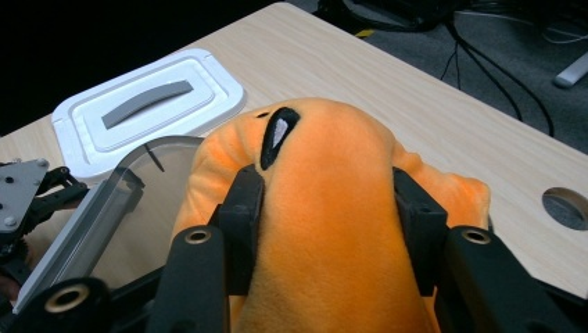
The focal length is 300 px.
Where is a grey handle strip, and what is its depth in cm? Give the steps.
Location: (168, 90)
Edges: (103, 121), (187, 82)
Size in the image = sqrt((187 - 103)**2 + (121 - 82)**2) = 93 px
Actual size ~ 12.5 cm
Depth = focal length * actual size / size in the image = 300 * 12.5 / 93 = 40.3 cm
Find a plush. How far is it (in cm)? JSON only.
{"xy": [333, 283], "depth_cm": 7.4}
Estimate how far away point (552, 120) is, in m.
1.22
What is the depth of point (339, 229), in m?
0.08
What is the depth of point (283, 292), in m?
0.07
